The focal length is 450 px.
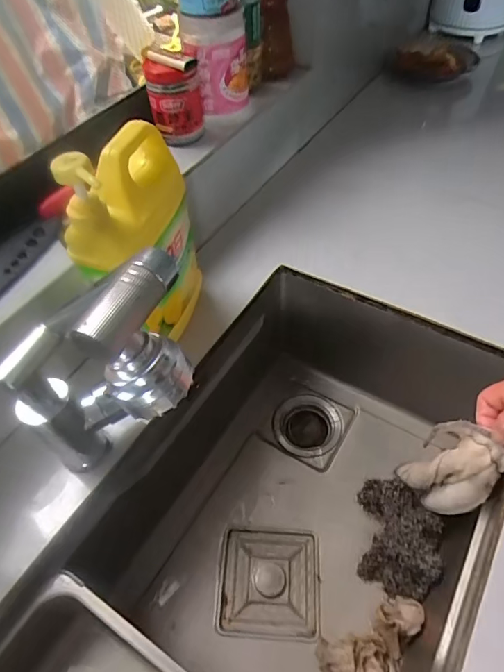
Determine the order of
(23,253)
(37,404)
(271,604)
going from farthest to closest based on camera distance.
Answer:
(271,604) → (23,253) → (37,404)

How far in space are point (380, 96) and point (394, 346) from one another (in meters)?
0.545

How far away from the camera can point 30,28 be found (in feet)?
6.996

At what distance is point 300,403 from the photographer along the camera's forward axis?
0.740m

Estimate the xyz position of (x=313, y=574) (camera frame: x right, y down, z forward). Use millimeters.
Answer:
(79, 308, 580)

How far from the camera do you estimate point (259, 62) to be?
66.1 cm

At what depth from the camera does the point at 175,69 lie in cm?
52.4

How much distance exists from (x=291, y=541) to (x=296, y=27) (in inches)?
40.88

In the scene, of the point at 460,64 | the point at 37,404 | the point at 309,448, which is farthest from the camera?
the point at 460,64

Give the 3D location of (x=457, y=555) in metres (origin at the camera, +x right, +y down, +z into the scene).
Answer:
(0.247, 0.263, 0.540)

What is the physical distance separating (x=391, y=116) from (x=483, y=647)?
0.977 meters

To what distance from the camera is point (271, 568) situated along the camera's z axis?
575mm

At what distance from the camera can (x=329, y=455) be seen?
2.228 feet

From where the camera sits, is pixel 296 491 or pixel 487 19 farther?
pixel 487 19

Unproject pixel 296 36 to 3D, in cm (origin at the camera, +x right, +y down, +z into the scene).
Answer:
(10.0, -68.1, 102.2)

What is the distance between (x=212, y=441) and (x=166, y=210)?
52.9 cm

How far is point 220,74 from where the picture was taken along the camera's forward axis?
57.6cm

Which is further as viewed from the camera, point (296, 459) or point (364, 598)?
point (296, 459)

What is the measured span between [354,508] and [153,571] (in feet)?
0.936

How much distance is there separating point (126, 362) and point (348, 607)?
1.610ft

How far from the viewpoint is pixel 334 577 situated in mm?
577

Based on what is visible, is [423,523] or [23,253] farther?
[423,523]

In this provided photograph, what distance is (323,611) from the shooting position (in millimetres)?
557
